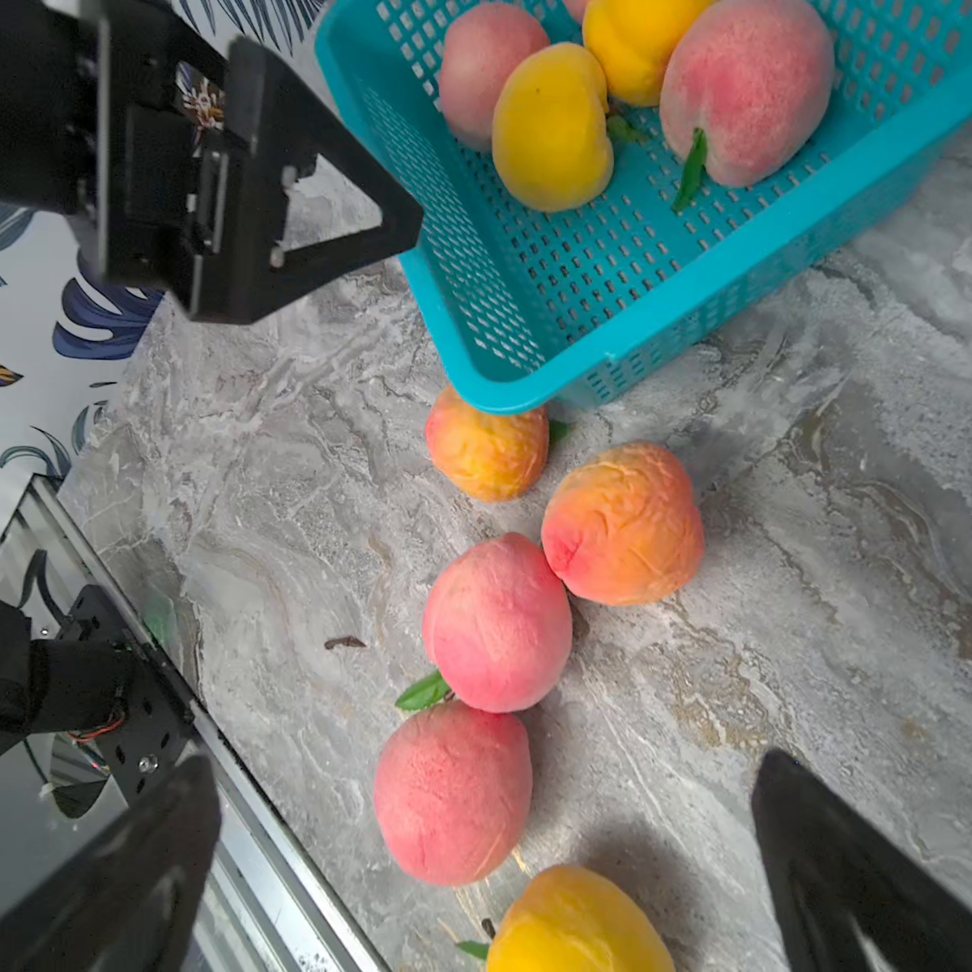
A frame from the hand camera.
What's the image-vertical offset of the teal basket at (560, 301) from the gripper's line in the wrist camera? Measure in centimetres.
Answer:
Just 2.5 centimeters up.
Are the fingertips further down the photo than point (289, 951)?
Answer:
No.
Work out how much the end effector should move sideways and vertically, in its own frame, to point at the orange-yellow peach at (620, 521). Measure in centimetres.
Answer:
It's 5.3 centimeters right and 3.1 centimeters down in the gripper's frame.
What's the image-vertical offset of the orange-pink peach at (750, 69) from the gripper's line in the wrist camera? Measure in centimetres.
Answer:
Just 13.2 centimeters up.
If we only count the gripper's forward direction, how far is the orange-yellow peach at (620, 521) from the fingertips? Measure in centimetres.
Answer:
I'd say 13.6 centimeters.
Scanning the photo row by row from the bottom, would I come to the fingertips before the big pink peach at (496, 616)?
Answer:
Yes.
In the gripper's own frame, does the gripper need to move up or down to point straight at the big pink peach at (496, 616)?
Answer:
For pointing at the big pink peach at (496, 616), the required vertical shift in the gripper frame is down.
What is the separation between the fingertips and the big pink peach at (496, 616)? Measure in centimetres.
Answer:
14.3 centimeters in a straight line.
